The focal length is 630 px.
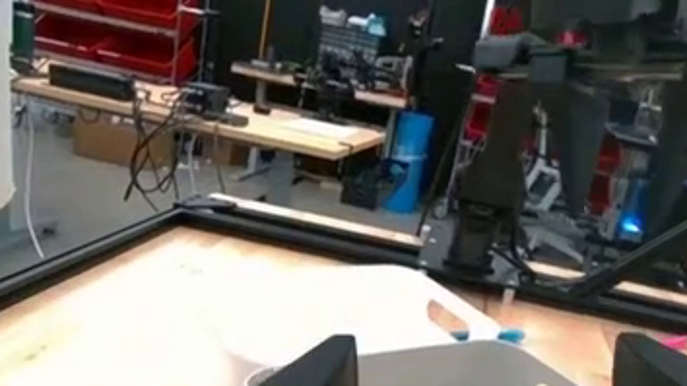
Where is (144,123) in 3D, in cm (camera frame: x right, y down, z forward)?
(-63.9, -22.1, 220.3)

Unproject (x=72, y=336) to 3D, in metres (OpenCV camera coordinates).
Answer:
(-0.207, 0.113, 0.511)

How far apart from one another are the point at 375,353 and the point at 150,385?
18.3 cm

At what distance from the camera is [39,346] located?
0.491 m

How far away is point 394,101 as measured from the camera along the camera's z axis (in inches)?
171.93

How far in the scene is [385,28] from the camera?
475.5 cm

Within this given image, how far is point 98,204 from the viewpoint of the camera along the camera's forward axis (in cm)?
361.1

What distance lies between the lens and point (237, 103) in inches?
101.46

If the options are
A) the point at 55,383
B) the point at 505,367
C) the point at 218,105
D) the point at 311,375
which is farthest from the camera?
the point at 218,105

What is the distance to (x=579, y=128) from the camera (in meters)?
0.331

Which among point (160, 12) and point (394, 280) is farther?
point (160, 12)

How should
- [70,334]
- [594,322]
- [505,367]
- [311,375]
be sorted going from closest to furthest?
[311,375], [505,367], [70,334], [594,322]

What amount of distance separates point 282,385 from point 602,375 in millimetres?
566

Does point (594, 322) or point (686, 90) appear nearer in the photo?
point (686, 90)

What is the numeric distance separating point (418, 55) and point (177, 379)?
438.5 centimetres

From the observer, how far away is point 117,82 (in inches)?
86.31

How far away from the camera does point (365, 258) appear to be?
793 mm

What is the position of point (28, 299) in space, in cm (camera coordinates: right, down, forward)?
(-26.3, 9.2, 56.4)

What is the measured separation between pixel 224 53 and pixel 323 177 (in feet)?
7.710

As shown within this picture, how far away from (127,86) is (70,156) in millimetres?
2248

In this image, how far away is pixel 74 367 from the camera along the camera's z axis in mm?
469

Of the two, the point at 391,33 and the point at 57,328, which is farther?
the point at 391,33

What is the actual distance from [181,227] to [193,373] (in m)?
0.393
